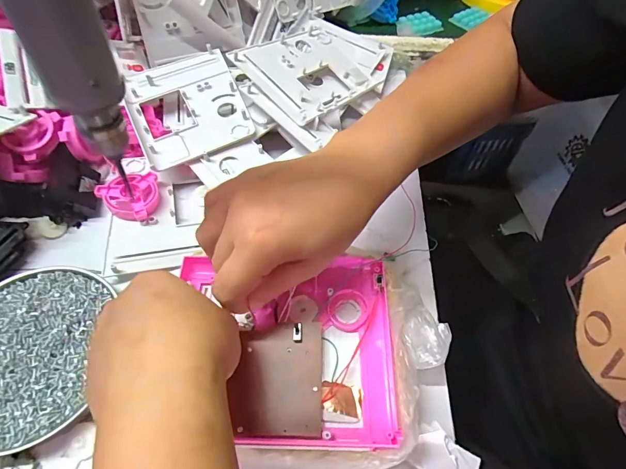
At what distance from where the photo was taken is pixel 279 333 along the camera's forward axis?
27.2 cm

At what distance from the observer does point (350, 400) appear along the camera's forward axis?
0.830 ft

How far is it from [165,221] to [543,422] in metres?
0.358

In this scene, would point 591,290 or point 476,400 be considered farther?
point 476,400

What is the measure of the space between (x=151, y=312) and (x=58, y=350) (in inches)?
6.79

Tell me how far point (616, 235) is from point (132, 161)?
16.42 inches

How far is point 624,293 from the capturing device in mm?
183

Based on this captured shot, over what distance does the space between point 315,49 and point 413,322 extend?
13.50 inches

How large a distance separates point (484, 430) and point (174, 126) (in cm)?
41.8

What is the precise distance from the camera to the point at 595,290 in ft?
0.650

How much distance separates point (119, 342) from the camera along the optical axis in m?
0.168

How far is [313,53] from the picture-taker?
17.27 inches

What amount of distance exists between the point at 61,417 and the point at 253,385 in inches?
5.62

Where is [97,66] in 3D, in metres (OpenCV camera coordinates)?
(-0.098, -0.077, 0.169)

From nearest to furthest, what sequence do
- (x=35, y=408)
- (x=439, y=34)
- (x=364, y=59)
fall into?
(x=35, y=408)
(x=364, y=59)
(x=439, y=34)

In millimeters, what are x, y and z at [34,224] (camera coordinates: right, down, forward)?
(-267, -9, 354)

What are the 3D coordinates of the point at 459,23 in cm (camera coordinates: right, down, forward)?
(22.9, -33.0, 57.7)

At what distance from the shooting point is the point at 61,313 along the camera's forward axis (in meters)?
0.296

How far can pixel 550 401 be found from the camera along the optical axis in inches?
10.44

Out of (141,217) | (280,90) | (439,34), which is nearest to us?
(141,217)

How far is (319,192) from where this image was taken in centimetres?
21.7

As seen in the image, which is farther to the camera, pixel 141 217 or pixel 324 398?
pixel 141 217

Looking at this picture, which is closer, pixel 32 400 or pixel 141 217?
pixel 32 400
